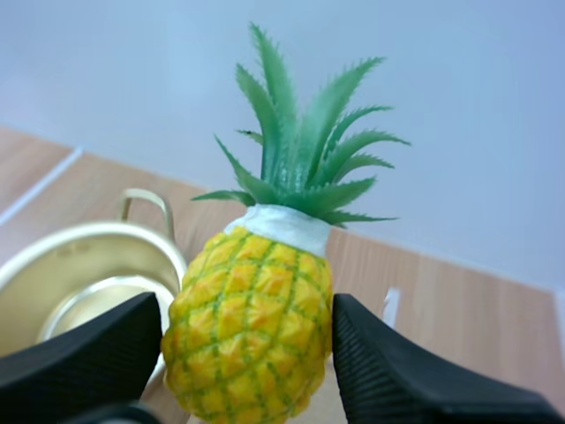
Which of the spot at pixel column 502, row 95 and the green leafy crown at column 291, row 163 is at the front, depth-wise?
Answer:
The green leafy crown at column 291, row 163
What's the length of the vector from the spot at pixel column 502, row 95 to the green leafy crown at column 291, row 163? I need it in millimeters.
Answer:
194 millimeters
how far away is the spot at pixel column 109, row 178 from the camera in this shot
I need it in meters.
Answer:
0.45 meters
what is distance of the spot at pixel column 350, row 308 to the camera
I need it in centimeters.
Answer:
10 centimeters
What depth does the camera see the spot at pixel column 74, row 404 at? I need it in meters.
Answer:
0.08 meters
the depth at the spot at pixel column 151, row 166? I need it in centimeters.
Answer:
45 centimeters
